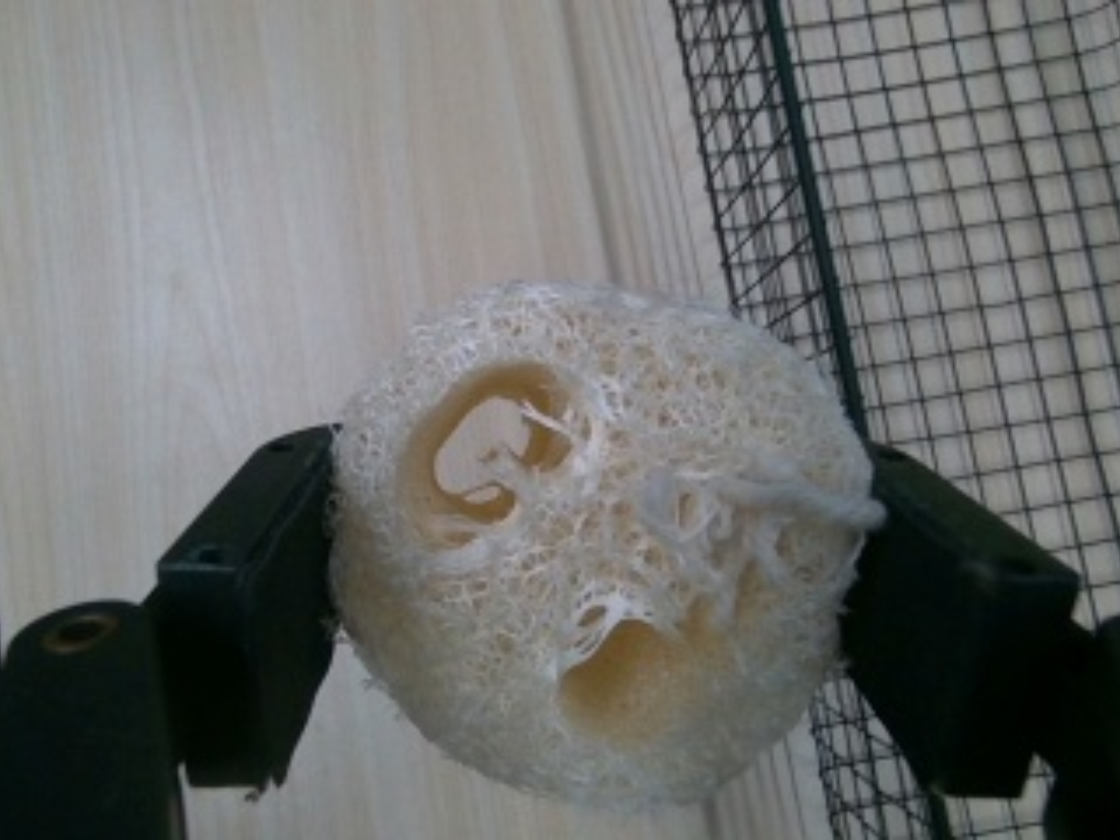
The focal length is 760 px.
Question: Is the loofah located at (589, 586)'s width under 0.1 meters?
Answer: yes

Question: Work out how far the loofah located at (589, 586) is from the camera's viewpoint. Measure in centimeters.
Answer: That's 7.1 centimeters.

